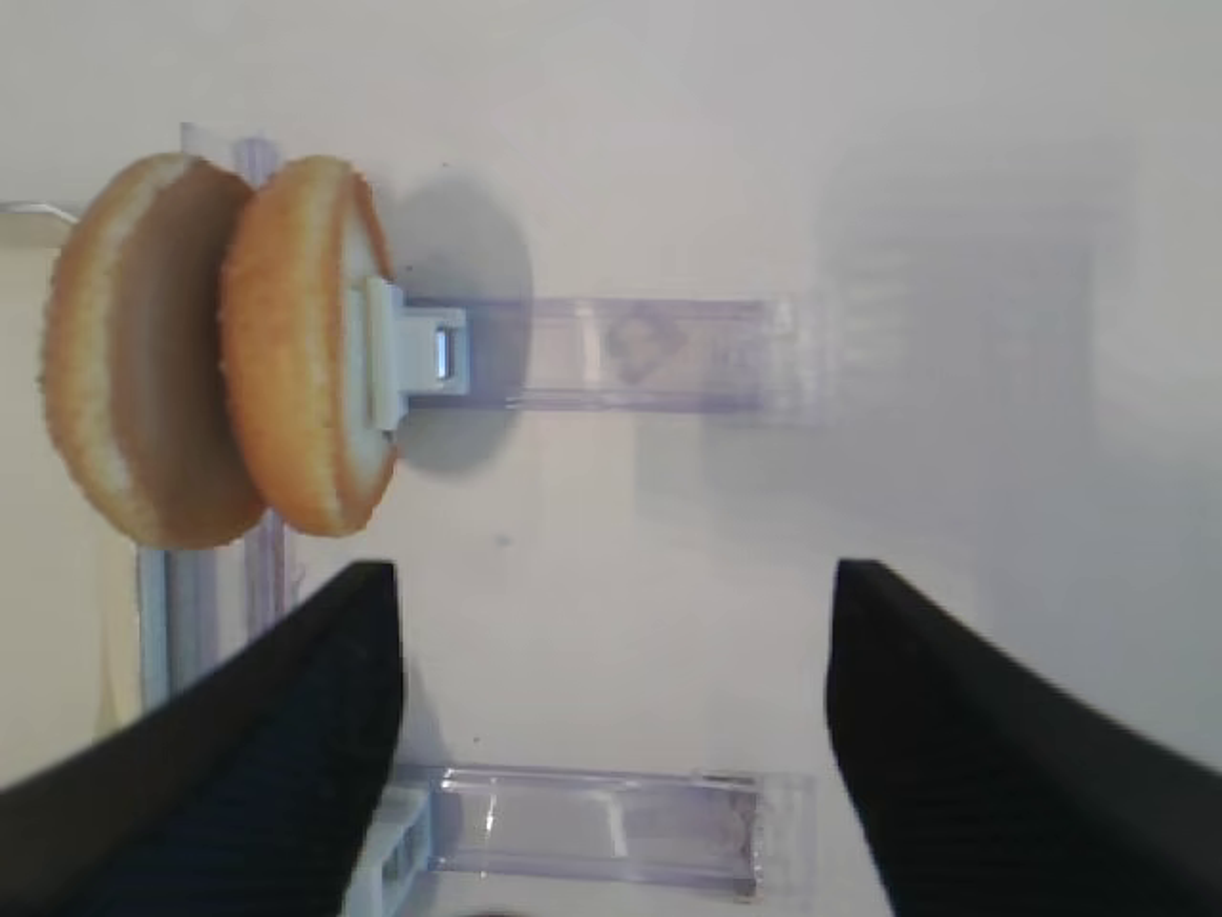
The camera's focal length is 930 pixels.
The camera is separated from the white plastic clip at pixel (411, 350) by 0.245 m.
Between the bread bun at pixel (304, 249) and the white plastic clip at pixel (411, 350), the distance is 0.054 m.
